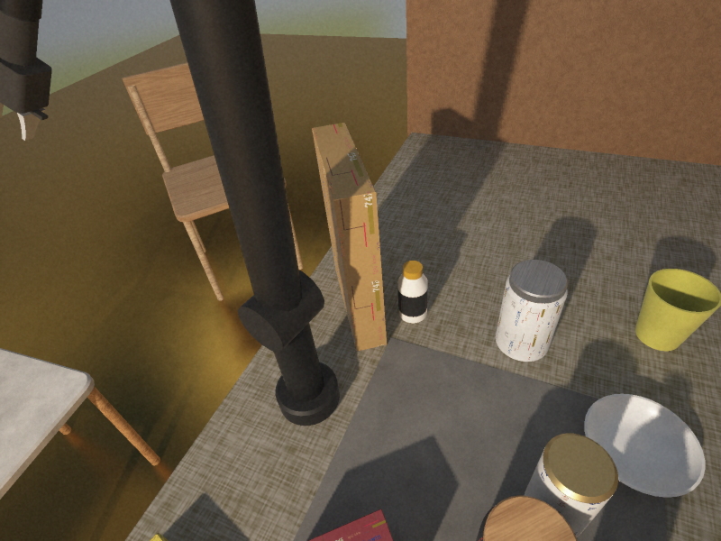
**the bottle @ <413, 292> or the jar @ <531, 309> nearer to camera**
the jar

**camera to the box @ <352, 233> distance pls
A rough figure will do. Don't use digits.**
fifty-three centimetres

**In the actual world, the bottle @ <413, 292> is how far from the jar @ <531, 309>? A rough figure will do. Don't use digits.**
seventeen centimetres

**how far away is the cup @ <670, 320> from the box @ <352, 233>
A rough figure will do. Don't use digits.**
forty-five centimetres

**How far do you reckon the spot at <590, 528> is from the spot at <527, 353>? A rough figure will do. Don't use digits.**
twenty-two centimetres

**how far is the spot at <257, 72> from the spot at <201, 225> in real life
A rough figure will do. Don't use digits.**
two hundred twenty-one centimetres

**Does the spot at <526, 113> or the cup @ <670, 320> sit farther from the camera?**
the spot at <526, 113>

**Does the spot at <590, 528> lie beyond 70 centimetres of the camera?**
no

